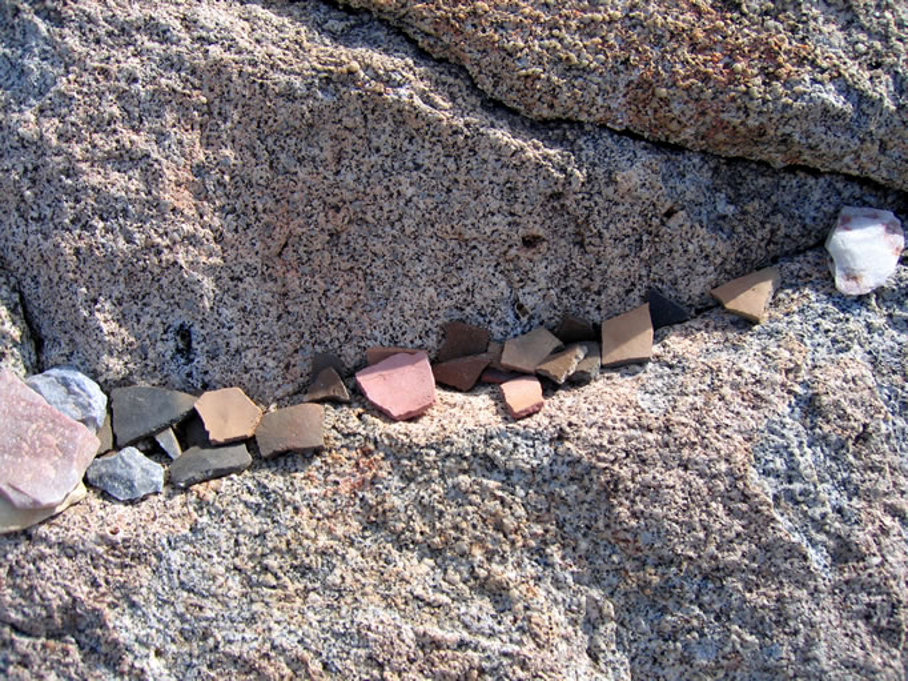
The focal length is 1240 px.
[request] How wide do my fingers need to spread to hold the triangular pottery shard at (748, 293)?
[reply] 3.3 cm.
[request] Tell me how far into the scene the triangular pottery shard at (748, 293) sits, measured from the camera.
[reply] 68.4 cm.
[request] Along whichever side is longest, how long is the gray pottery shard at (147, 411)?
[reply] 4.4 cm.
